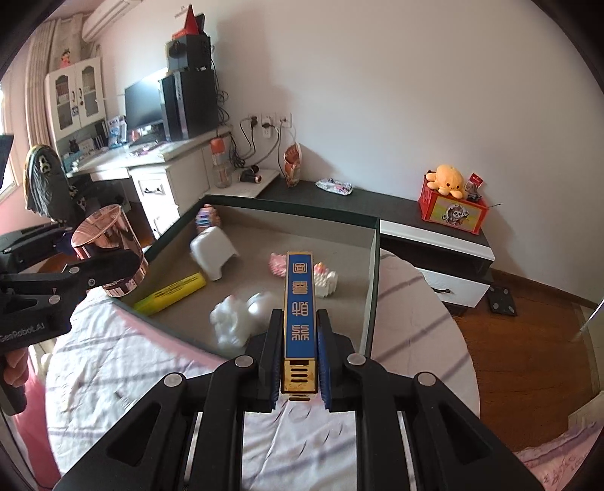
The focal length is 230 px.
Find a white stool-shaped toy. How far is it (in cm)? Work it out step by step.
Position in the image: (212, 247)
Edges: (198, 264), (230, 240)
Apparent size = sqrt((230 - 198)**2 + (264 - 240)**2) = 40 px
True size ~ 5.1 cm
Depth = focal length * true size / apparent size = 230 * 5.1 / 40 = 29.3 cm
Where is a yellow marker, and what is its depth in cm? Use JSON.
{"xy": [174, 292], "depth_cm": 25.9}
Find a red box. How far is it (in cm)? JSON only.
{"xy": [466, 215], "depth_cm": 87.8}
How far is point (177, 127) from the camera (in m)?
0.907
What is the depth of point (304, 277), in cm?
12.1
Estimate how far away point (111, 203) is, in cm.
134.3
